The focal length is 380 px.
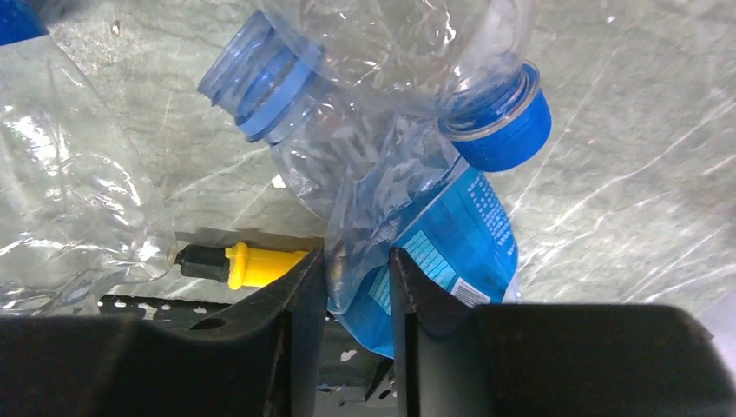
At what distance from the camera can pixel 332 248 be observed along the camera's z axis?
0.135 metres

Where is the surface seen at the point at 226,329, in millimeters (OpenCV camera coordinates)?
(-27, 22, 67)

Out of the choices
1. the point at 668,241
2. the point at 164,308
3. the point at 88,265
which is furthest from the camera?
the point at 668,241

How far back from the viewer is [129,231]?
0.466 ft

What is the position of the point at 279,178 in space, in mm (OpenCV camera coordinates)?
(-37, -11, 147)

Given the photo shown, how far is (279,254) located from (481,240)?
8.5cm

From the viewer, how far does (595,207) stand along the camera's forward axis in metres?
0.213

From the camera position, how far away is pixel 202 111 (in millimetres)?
124

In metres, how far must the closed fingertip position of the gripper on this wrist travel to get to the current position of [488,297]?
0.060

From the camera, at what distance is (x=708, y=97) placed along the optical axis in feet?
0.610

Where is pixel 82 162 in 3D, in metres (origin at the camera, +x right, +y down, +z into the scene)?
(-0.096, -0.015, 0.123)

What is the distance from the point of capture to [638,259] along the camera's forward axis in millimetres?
262

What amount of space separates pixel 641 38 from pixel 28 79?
0.713ft

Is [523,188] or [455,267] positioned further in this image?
[523,188]

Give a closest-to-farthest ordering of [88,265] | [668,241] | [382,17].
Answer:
[382,17] < [88,265] < [668,241]

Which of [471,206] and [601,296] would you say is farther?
[601,296]

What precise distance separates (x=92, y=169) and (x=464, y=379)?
139 millimetres

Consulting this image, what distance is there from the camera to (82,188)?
128 mm

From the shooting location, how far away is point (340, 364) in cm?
23.2

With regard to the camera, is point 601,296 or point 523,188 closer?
point 523,188

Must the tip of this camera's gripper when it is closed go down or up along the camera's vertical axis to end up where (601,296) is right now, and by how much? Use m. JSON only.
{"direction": "down", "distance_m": 0.048}

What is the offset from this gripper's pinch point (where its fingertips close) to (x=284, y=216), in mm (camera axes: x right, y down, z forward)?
(-32, -15, 8)

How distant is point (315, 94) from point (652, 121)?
0.169 metres

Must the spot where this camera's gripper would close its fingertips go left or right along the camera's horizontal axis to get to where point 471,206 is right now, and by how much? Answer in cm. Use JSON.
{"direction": "right", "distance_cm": 4.5}

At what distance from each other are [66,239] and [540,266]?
23.7 centimetres

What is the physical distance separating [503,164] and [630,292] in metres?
0.235

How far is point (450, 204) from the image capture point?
0.149 meters
